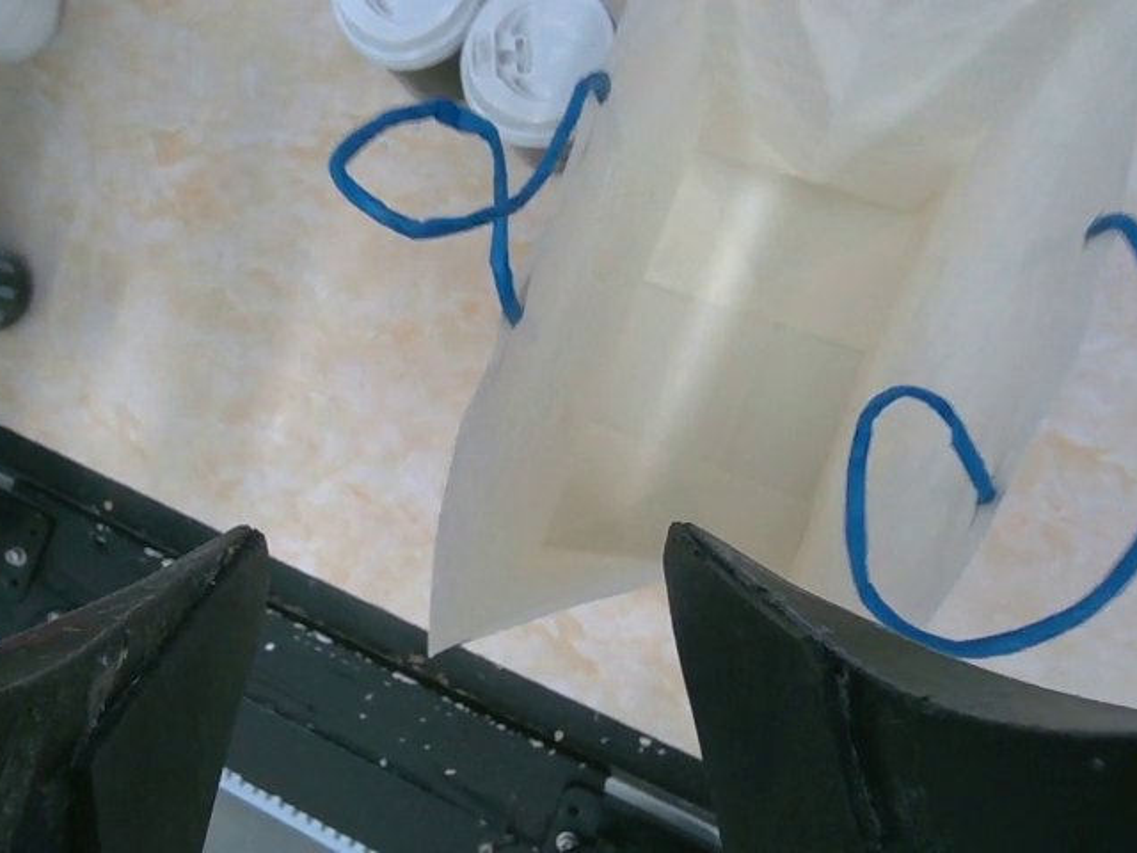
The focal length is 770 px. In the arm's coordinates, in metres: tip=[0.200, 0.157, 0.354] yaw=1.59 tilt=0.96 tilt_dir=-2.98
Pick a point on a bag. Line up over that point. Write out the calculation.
Bag: pixel (770, 205)
Going straight down, the gripper lands at: (580, 504)
Gap right in the picture ~ 0.120 m
Gap up in the picture ~ 0.187 m
Picture right, in the arm's axes = (cos(yaw), sin(yaw)) = (cos(1.59), sin(1.59)) = (-0.019, 1.000)
Picture up, in the arm's axes = (-sin(yaw), cos(yaw)) = (-1.000, -0.019)
Move = gap right * picture right + gap up * picture up = 0.120 * (-0.019, 1.000) + 0.187 * (-1.000, -0.019) = (-0.189, 0.116) m
Target = tip + move = (0.200, 0.157) + (-0.189, 0.116) = (0.011, 0.273) m
Distance to move = sqrt((-0.189)**2 + 0.116**2) = 0.222 m
Lined up before the move (within 0.02 m)? 0.222 >= 0.02, so no
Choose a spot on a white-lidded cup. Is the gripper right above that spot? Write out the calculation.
White-lidded cup: pixel (539, 39)
Going straight down, the gripper lands at: (580, 504)
Gap right in the picture ~ -0.012 m
Gap up in the picture ~ 0.246 m
Picture right, in the arm's axes = (cos(yaw), sin(yaw)) = (cos(1.59), sin(1.59)) = (-0.019, 1.000)
Picture up, in the arm's axes = (-sin(yaw), cos(yaw)) = (-1.000, -0.019)
Move = gap right * picture right + gap up * picture up = -0.012 * (-0.019, 1.000) + 0.246 * (-1.000, -0.019) = (-0.246, -0.017) m
Target = tip + move = (0.200, 0.157) + (-0.246, -0.017) = (-0.046, 0.140) m
Distance to move = sqrt((-0.246)**2 + (-0.017)**2) = 0.247 m
Lined up (within 0.02 m)? 0.247 >= 0.02, so no
